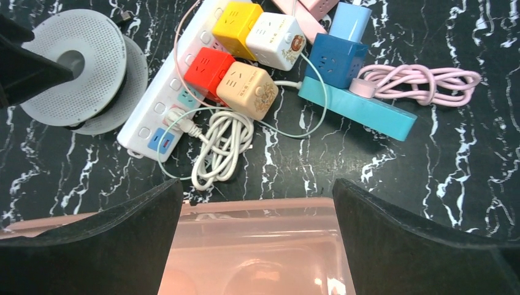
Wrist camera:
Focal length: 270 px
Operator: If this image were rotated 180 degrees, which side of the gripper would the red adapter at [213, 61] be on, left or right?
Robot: right
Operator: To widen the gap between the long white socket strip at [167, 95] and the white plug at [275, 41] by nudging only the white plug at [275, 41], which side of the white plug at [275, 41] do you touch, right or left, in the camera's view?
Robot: left
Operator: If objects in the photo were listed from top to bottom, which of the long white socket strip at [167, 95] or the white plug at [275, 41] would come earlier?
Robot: the white plug
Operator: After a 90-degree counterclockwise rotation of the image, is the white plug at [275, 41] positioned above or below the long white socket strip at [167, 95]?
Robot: above
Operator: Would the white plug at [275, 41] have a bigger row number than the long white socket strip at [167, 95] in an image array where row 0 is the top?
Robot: no
